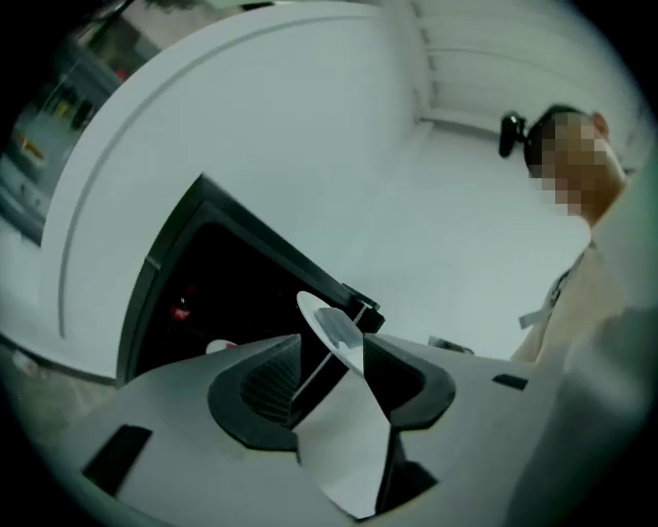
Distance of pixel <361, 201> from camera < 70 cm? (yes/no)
No.
